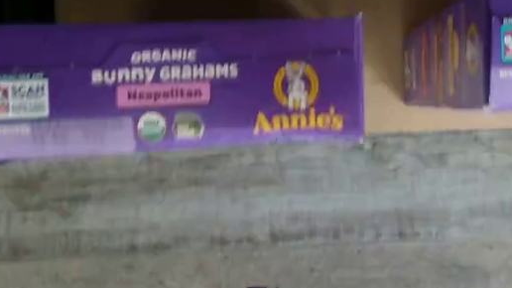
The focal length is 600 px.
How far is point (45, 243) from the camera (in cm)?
47.3
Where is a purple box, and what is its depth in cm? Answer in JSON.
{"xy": [79, 90], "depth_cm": 20.5}
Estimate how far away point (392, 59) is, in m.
0.41
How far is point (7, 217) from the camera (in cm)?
47.5
